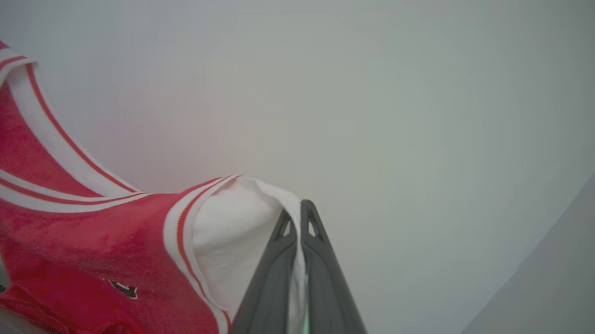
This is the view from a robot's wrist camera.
[request] How far does the surface at column 548, row 131 lie from the point of view of this shot (millimeters)?
[reply] 177
[request] Depth to the surface at column 462, row 228, please. In millimeters, please.
[reply] 213
[request] What's the range from the camera to the surface at column 478, row 142 (millimeters)?
[reply] 191
[request] Find which of the surface at column 472, row 293 and the surface at column 549, row 124 lies farther from the camera.
[reply] surface at column 472, row 293
